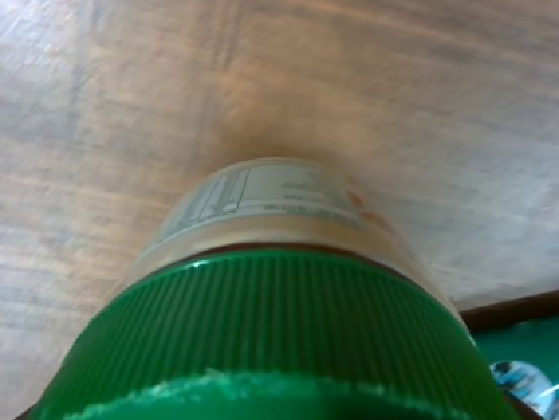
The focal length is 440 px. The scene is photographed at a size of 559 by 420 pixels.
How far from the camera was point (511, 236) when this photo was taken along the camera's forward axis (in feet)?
0.512

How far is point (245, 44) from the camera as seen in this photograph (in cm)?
12.7

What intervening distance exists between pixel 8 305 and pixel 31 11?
0.311 feet

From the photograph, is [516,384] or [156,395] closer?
[156,395]

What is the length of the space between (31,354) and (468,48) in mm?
180

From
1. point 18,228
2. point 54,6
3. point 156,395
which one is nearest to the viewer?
point 156,395

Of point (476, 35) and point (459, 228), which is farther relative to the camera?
point (459, 228)

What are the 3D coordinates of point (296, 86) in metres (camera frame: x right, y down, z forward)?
(0.005, -0.037, 0.132)

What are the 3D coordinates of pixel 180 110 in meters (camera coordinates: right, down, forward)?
(-0.030, -0.030, 0.131)

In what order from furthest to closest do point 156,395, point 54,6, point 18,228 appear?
point 18,228, point 54,6, point 156,395

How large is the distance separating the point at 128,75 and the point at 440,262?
121mm

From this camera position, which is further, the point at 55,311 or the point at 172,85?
the point at 55,311

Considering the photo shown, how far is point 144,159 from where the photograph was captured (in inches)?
5.33

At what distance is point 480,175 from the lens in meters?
0.147

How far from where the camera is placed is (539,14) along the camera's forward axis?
13.0 centimetres

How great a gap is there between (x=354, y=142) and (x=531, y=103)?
0.059 m

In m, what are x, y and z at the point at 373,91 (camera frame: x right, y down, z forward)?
(0.029, -0.036, 0.134)

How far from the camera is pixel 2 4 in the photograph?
0.118 meters

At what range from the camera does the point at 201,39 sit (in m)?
0.125

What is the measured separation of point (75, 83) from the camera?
0.126 metres

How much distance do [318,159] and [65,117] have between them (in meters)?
0.077

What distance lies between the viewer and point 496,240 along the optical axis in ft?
0.512

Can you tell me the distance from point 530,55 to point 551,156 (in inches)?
1.39
